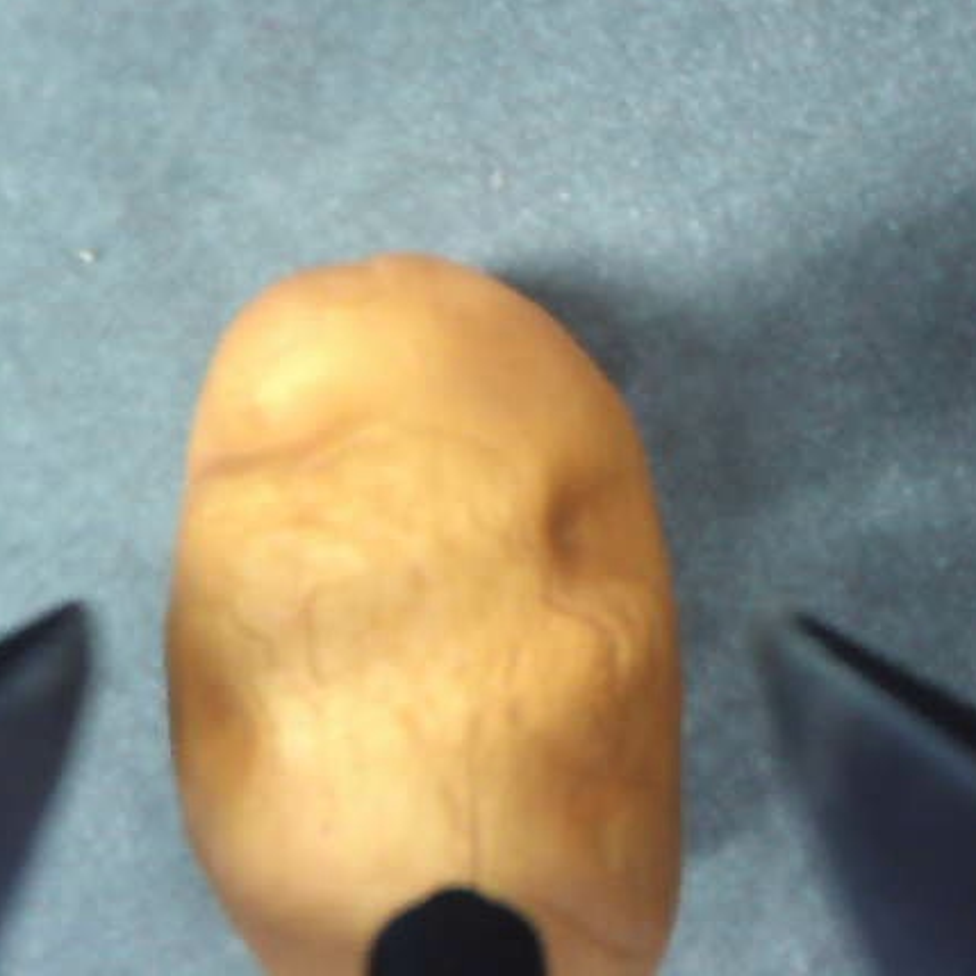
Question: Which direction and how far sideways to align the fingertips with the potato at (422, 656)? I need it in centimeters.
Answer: 0.2 to the left

